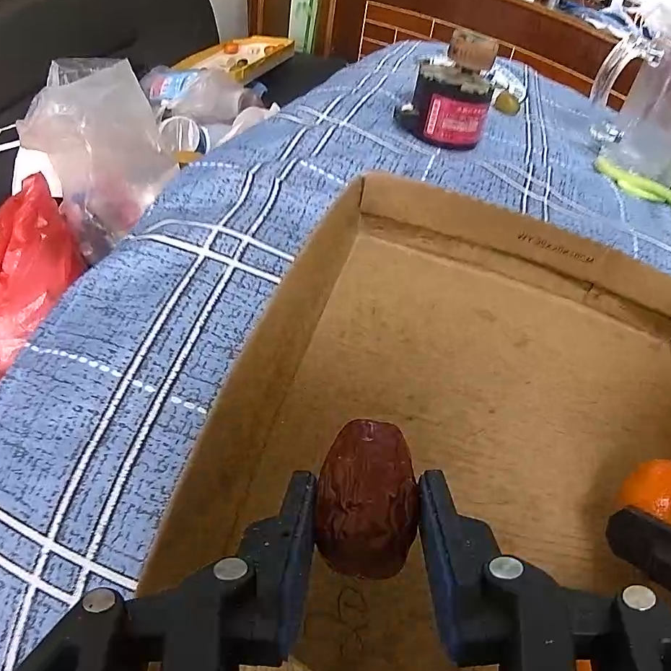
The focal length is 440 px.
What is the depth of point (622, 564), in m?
0.142
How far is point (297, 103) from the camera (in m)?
0.289
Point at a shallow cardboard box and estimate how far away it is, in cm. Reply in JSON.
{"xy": [514, 241], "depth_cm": 20.2}
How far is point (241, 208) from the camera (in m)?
0.209
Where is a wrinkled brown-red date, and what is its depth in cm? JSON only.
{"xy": [366, 509], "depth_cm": 10.1}
